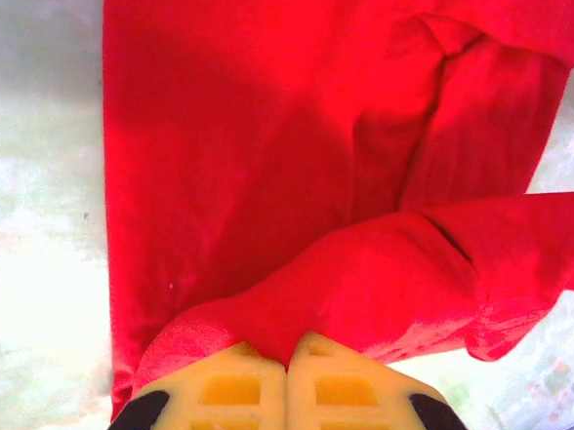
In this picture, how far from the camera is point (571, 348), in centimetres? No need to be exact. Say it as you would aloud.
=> Forty-one centimetres
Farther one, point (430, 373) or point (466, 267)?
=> Point (430, 373)
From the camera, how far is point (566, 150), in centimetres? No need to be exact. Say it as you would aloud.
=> Twenty-seven centimetres
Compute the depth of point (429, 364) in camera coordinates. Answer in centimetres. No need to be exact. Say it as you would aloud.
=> Twenty-nine centimetres
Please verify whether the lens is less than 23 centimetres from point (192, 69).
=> Yes
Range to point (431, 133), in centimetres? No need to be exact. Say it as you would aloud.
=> Nineteen centimetres
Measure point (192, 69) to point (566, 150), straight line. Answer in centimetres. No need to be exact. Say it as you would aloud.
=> Twenty-six centimetres
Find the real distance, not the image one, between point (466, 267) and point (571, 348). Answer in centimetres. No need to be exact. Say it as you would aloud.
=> Thirty-seven centimetres
